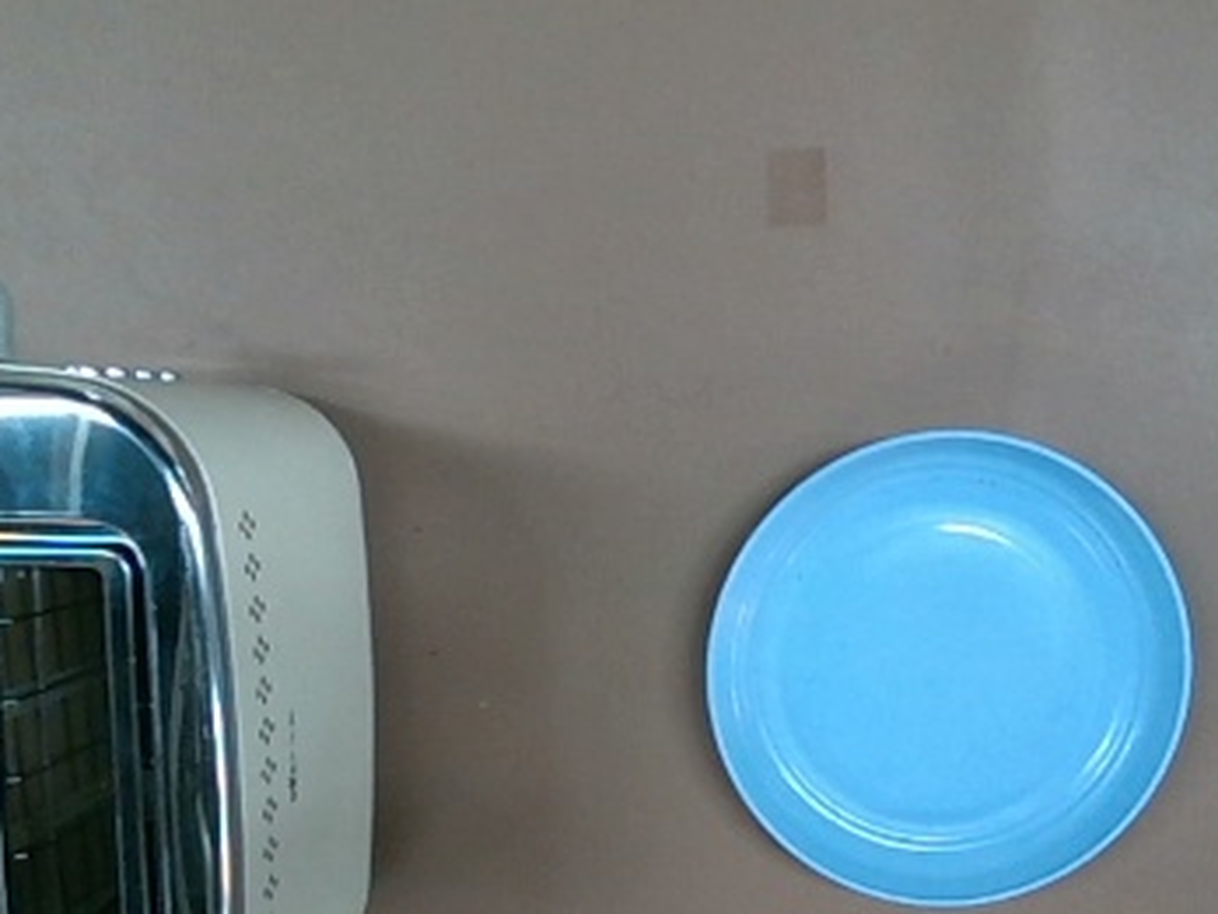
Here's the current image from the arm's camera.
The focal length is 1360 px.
Operator: Confirm or deny: the blue plate at (950, 670) is wider than 30 centimetres. Write 1 for yes and 0 for no.
Robot: 0
Operator: Which of the blue plate at (950, 670) or the toaster at (124, 548) is the shorter distance from the camera? Tell me briefly.
Robot: The toaster is the nearer one.
